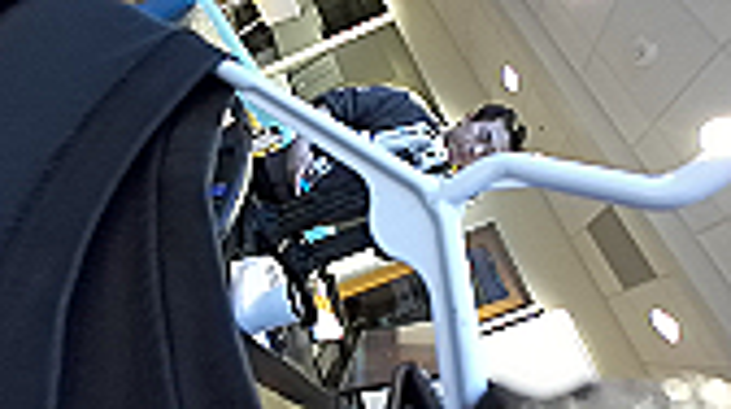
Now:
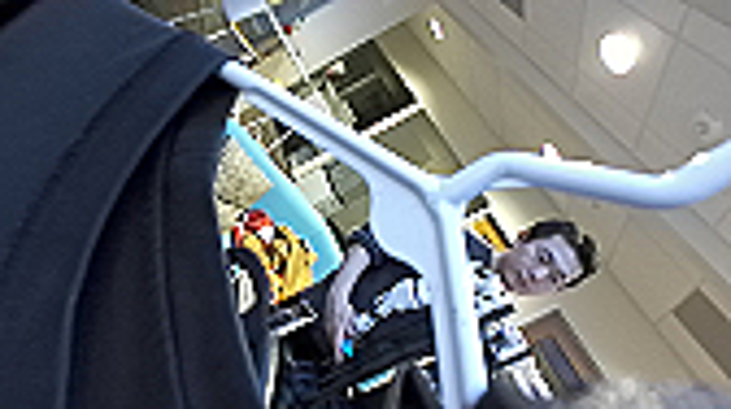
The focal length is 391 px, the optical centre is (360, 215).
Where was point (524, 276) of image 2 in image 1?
[465, 150]
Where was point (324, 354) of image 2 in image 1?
[285, 203]
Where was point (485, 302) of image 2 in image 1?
[427, 161]
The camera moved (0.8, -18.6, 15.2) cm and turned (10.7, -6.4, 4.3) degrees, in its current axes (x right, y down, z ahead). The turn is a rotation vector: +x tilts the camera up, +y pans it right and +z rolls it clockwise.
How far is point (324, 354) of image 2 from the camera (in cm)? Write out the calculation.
In image 1: (285, 203)
Lens distortion: small
With the camera's turn undone = (285, 203) rotated by (-10.7, 6.4, -4.3) degrees = (331, 280)
Disparity in y = 280 - 354 = -74 px
Pixels from centre = 280 - 215 = 65 px
Depth = (focal length * move down - pixels from centre * move ahead) / disparity = (391 * (-18.6) - 65 * 15.2) / (-74) = (-7272.6 - 988) / (-74) = -8260.6 / (-74) = 111.6 cm
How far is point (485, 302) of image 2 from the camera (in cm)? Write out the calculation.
In image 1: (427, 161)
Lens distortion: small
With the camera's turn undone = (427, 161) rotated by (-10.7, 6.4, -4.3) degrees = (471, 227)
Disparity in y = 227 - 302 = -75 px
Pixels from centre = 227 - 215 = 12 px
Depth = (focal length * move down - pixels from centre * move ahead) / disparity = (391 * (-18.6) - 12 * 15.2) / (-75) = (-7272.6 - 182.4) / (-75) = -7455 / (-75) = 99.4 cm
